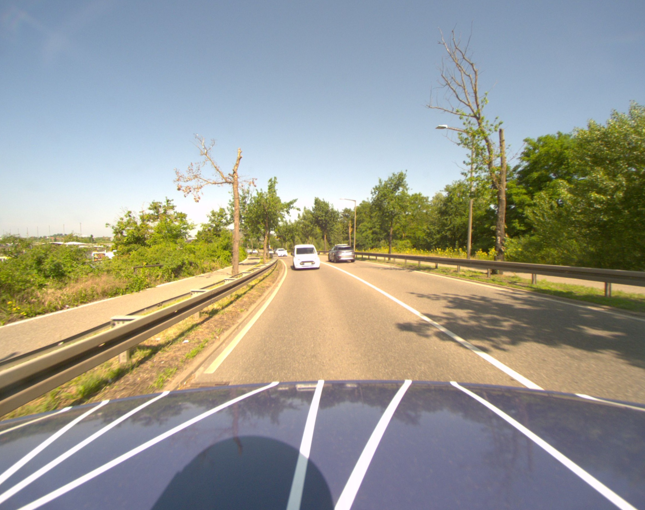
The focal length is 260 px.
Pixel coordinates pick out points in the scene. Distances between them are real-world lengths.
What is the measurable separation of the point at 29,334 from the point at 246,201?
1487 centimetres

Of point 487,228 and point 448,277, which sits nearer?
point 448,277

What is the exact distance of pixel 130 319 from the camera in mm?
5873

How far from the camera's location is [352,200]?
40750 millimetres

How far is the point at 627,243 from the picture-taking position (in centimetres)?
972

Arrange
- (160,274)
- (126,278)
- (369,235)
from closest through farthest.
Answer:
(126,278), (160,274), (369,235)

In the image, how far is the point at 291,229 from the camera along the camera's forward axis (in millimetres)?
67240

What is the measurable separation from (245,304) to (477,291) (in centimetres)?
738

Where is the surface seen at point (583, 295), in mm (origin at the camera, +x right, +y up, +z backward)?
(7133, -1099, -7071)

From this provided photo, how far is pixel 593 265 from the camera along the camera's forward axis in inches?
433

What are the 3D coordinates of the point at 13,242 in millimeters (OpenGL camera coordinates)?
(-8078, 327, -6731)

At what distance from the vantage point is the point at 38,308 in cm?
570

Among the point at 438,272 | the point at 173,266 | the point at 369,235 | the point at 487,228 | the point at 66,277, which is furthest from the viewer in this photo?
the point at 369,235

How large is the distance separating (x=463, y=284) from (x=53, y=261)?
45.4 ft

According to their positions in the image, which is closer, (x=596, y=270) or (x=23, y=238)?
(x=23, y=238)

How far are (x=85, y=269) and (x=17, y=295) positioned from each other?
175 inches

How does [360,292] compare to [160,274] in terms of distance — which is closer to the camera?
[360,292]

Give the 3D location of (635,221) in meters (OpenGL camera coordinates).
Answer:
(13.11, 1.39, -10.81)

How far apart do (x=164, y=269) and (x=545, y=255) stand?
76.8 feet

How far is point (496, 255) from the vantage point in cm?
1064

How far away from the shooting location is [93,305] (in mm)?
6915

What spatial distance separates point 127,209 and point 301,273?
11.8 metres

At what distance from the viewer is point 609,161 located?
33.3 ft
